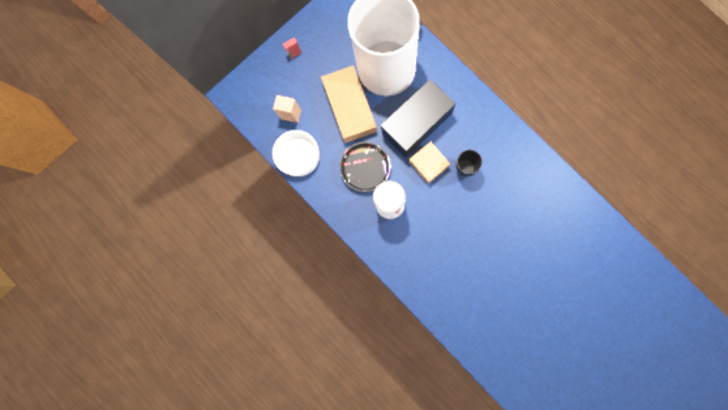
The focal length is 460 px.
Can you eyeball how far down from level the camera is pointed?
81°
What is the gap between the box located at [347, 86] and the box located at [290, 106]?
7.1 centimeters
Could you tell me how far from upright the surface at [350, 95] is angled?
90°
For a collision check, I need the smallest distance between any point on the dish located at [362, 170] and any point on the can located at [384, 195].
1.2 centimeters
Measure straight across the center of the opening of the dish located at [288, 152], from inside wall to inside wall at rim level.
9.4 centimeters
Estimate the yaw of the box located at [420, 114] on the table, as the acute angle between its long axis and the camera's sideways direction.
44°
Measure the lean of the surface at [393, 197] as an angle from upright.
90°
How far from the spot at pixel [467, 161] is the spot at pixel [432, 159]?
8.7 centimeters
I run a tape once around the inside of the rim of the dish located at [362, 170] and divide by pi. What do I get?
11.1 centimeters
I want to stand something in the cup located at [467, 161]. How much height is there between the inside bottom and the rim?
6.4 centimeters
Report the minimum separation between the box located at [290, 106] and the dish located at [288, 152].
2.9 centimeters
